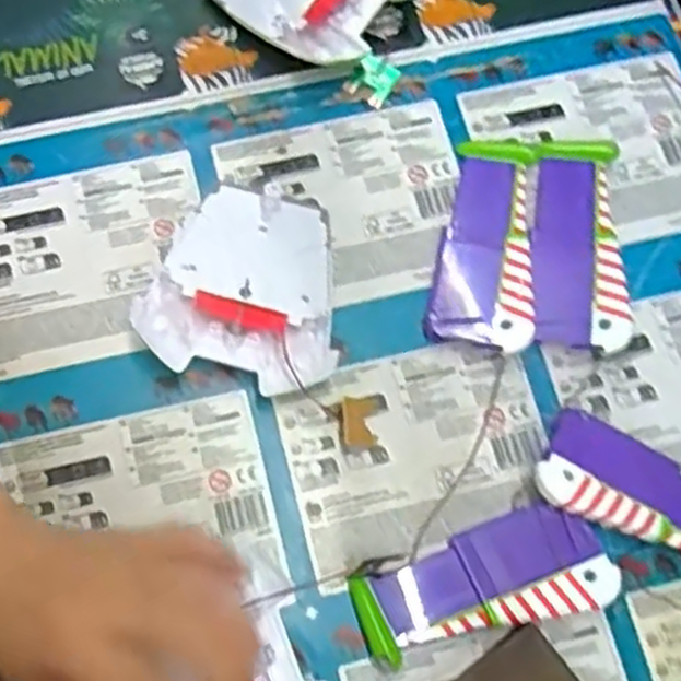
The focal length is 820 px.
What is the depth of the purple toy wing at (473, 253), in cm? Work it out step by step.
Edge pixels: (509, 157), (474, 346)
Real size ~ 10.5 cm
Size in the image = sqrt((509 - 474)**2 + (346 - 157)**2) = 192 px
Distance = focal length * real size / size in the image = 820 * 10.5 / 192 = 44.8 cm
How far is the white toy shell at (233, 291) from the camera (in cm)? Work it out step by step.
Edge pixels: (268, 191), (268, 397)
Real size ~ 11.0 cm
Size in the image = 397 - 191 = 206 px
Distance = focal length * real size / size in the image = 820 * 11.0 / 206 = 43.8 cm
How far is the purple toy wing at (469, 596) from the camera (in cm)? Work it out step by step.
Edge pixels: (356, 615), (604, 546)
Real size ~ 12.6 cm
Size in the image = sqrt((604 - 356)**2 + (615 - 546)**2) = 257 px
Distance = focal length * real size / size in the image = 820 * 12.6 / 257 = 40.2 cm
